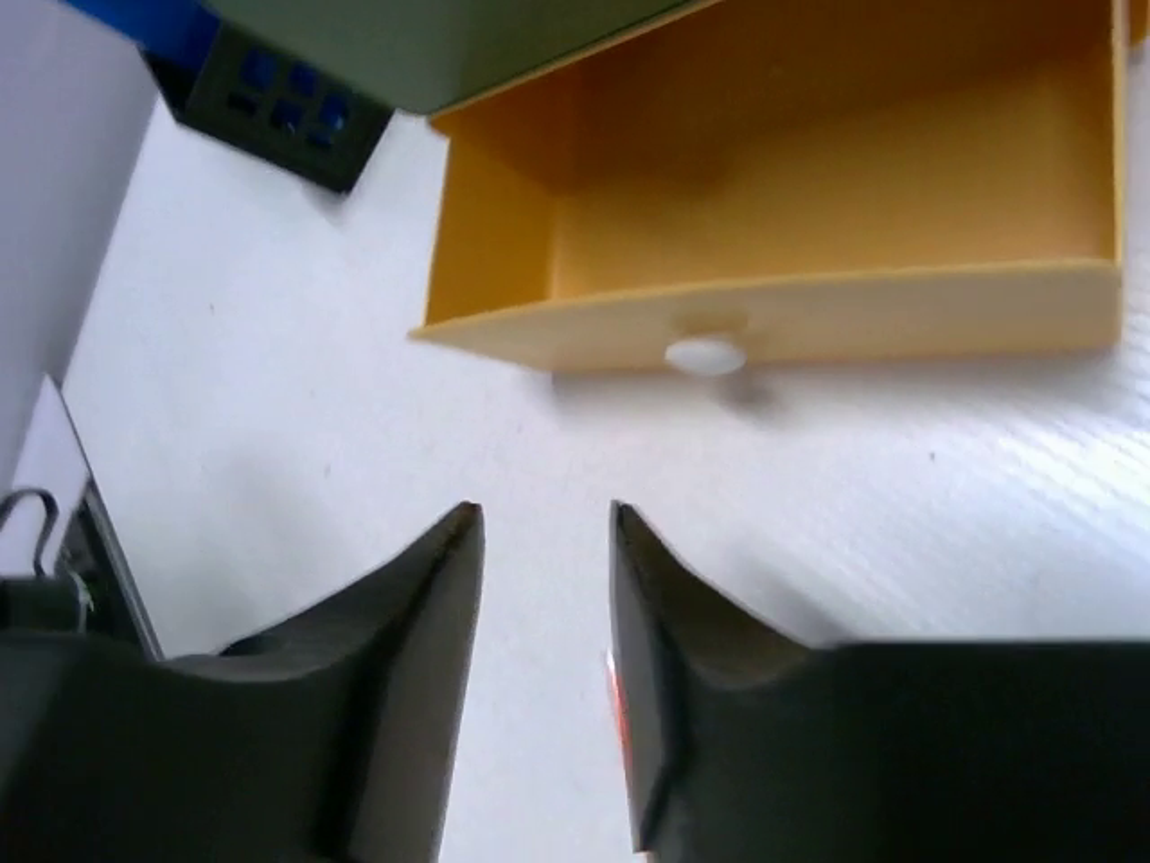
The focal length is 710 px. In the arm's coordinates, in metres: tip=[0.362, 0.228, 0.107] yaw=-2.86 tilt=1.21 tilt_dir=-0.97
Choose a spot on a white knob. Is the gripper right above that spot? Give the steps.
White knob: pixel (705, 355)
Where the gripper would land: (742, 543)
Error right in the image ≈ 0.012 m (measured parallel to the ground, though from here the point appears left of the landing spot)
Error up in the image ≈ 0.048 m
Image right, in the arm's axes = (cos(yaw), sin(yaw)) = (cos(-2.86), sin(-2.86)) = (-0.961, -0.278)
Image up, in the arm's axes = (-sin(yaw), cos(yaw)) = (0.278, -0.961)
Move = error right × image right + error up × image up = 0.012 × (-0.961, -0.278) + 0.048 × (0.278, -0.961) = (0.002, -0.049) m
Goal = tip + move = (0.362, 0.228) + (0.002, -0.049) = (0.364, 0.179) m
Length of the move = √(0.002² + (-0.049)²) = 0.049 m
Lined up (within 0.02 m)? 0.049 ≥ 0.02, so no
